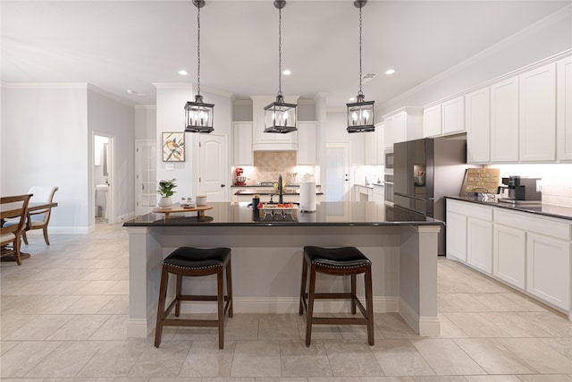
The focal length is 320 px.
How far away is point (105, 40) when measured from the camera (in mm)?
3855

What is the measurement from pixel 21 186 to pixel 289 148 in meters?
5.18

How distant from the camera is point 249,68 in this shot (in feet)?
15.9

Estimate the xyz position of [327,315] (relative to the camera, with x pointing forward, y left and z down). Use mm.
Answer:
(2740, -359, 1073)

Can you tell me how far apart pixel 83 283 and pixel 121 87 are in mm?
4049

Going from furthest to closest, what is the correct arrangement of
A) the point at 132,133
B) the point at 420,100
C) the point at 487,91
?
1. the point at 132,133
2. the point at 420,100
3. the point at 487,91

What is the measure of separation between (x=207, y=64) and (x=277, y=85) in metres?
1.46

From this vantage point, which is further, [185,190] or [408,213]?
[185,190]

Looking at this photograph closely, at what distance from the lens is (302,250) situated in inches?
108

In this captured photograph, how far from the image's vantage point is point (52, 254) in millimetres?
4719

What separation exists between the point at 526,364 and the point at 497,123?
2719 mm

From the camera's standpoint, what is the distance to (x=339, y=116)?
25.5 feet

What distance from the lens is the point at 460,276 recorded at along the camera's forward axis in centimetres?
378

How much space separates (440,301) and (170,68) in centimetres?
479

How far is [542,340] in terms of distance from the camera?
92.5 inches

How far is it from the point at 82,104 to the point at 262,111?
3415 mm

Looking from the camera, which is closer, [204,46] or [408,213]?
[408,213]

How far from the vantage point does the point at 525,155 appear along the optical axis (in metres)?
3.33

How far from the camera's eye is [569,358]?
6.97 feet

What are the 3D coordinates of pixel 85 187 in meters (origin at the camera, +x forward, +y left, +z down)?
(6.09, 3.86, -0.07)

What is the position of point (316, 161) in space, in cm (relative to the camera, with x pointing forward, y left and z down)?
(675, -66, -63)

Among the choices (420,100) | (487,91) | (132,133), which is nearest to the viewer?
(487,91)

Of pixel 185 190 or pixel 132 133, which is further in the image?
pixel 132 133
